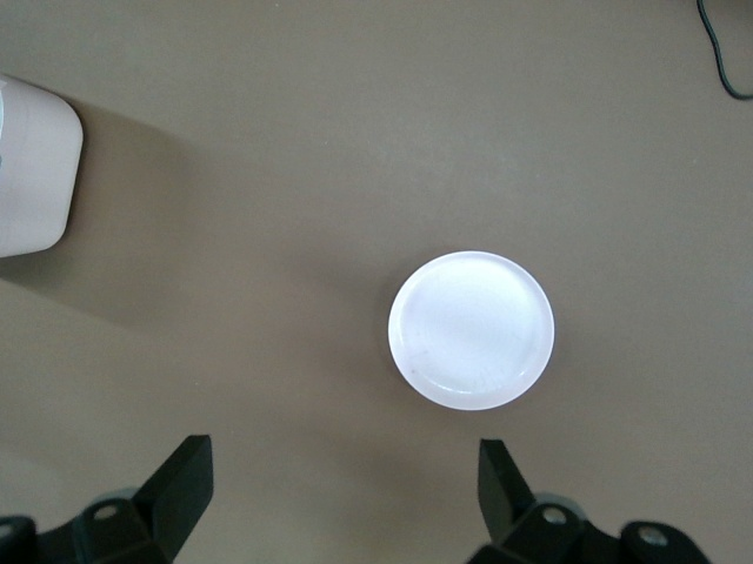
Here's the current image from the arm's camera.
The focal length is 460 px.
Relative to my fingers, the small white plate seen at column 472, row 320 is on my right.
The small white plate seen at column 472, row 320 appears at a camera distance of 53.0 cm.
